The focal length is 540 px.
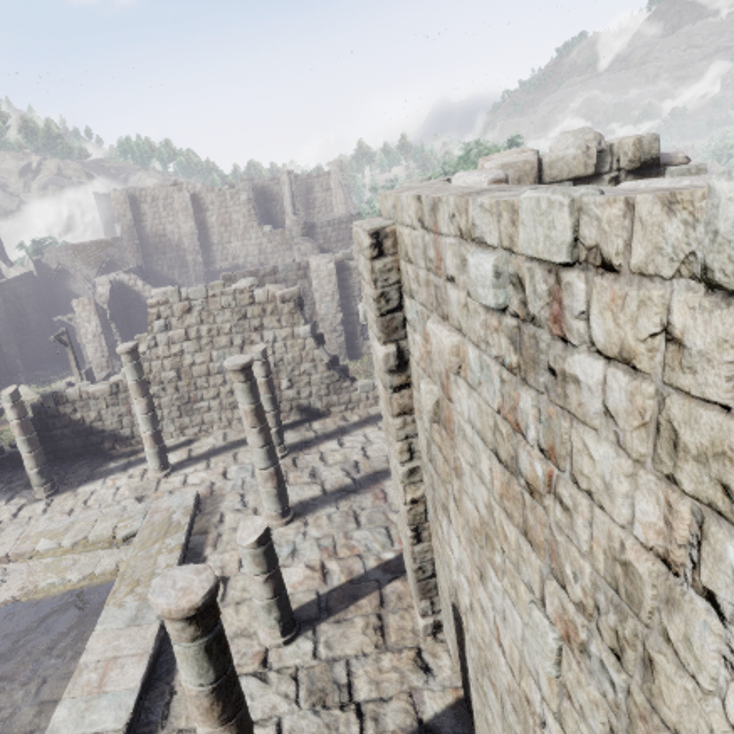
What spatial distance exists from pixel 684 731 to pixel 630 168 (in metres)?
6.47

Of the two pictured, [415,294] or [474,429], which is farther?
[415,294]

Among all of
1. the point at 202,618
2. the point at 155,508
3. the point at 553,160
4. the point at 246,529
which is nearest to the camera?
the point at 202,618

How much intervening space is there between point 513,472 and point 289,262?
2549cm

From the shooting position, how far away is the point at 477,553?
5404mm

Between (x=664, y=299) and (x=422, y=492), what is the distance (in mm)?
5997

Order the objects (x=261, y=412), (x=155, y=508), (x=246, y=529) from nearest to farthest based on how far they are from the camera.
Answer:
(x=246, y=529), (x=261, y=412), (x=155, y=508)

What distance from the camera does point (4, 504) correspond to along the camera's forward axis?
14.5 meters

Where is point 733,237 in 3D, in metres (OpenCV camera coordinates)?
(1.09, -0.38, 1.77)

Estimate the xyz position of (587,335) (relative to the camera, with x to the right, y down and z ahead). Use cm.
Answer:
(111, -15, 289)

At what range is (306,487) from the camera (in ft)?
44.7

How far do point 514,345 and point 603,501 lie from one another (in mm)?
1243

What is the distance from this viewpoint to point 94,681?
7847mm

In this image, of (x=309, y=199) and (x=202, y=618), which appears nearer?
(x=202, y=618)

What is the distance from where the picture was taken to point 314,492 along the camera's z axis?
13350mm

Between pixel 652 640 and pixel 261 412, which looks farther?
pixel 261 412

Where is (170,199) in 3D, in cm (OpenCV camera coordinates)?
(-1662, -1402, 4459)

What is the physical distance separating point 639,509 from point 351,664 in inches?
281

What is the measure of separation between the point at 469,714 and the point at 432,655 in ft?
3.53

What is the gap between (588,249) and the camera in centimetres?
278

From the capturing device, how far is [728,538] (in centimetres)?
207

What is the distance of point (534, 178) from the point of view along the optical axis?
23.0ft

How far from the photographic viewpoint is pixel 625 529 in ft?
9.05
